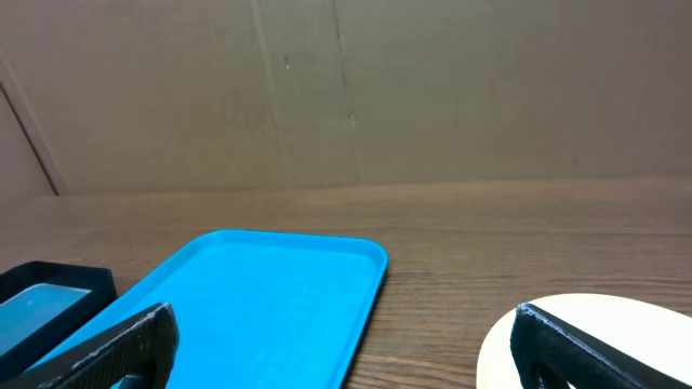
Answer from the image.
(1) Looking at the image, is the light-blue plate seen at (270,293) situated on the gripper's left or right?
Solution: left
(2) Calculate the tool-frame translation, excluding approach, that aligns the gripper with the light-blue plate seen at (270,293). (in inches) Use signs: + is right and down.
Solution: (-3.3, 7.8)
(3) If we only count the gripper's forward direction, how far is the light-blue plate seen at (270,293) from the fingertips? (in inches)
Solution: 9.6
